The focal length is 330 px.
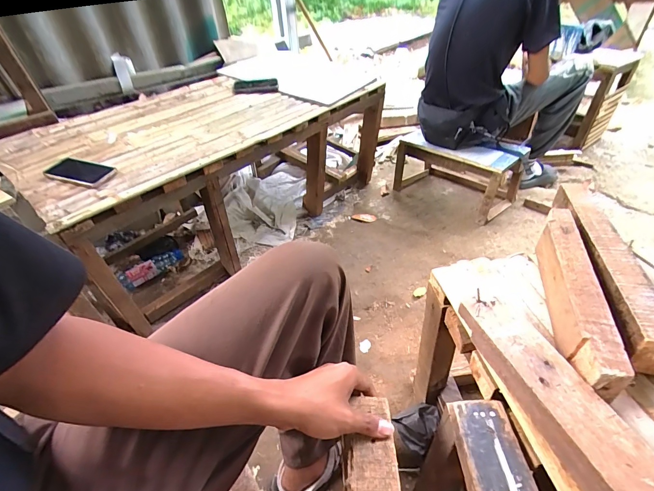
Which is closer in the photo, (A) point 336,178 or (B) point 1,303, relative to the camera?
(B) point 1,303

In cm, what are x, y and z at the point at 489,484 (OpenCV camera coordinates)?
(15.4, 22.7, 31.1)

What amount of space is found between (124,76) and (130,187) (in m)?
0.94

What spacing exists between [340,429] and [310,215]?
1.09 meters

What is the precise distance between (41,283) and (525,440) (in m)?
0.47

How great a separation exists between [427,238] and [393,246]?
0.496 ft

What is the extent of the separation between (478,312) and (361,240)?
32.98 inches

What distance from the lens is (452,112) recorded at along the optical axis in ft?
4.09

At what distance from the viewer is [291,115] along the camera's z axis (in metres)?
1.01

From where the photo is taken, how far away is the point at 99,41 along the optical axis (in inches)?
50.75

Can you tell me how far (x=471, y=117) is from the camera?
1201mm

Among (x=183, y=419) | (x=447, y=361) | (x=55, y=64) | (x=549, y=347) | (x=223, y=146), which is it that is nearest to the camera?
(x=183, y=419)

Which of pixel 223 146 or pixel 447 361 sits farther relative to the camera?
pixel 223 146

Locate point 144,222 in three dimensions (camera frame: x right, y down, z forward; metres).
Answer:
(-0.740, -0.093, 1.337)

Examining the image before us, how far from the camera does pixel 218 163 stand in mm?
803

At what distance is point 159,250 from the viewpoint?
1.22 m

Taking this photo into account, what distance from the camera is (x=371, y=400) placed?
1.280 feet

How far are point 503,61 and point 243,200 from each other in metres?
1.12

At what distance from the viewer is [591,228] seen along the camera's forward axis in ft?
1.72

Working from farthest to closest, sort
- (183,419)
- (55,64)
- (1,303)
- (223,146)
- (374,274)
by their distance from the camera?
(55,64)
(374,274)
(223,146)
(183,419)
(1,303)

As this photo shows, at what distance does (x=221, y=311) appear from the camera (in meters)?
0.39

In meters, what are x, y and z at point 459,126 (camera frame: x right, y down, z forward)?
(0.487, -0.438, 1.217)

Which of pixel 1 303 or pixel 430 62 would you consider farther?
pixel 430 62
